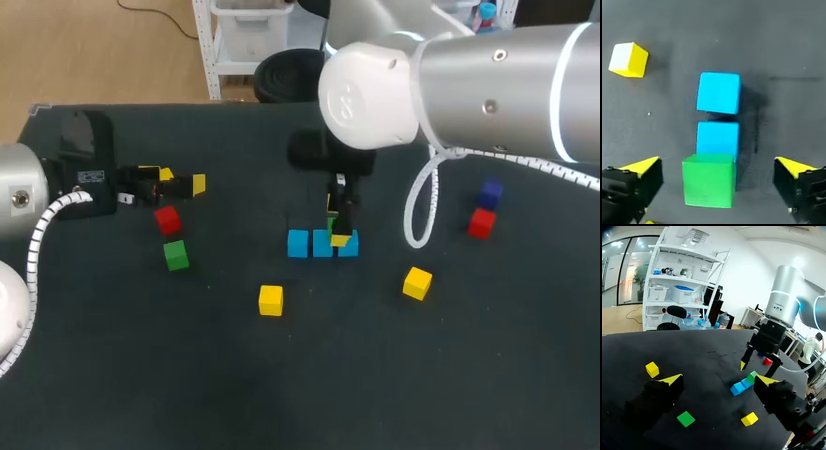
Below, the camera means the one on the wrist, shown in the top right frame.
> Give me the width of the blue cubes at column 718, row 92, please.
A: 12.9 cm
B: 3.1 cm
C: 6.3 cm
D: 26.1 cm
B
> I want to know how far the green cube at column 710, row 180 is from the camera.
A: 5.8 cm
B: 3.7 cm
C: 9.1 cm
C
> Give the depth of the blue cubes at column 718, row 92 relative to the camera.
A: 19.1 cm
B: 12.8 cm
B
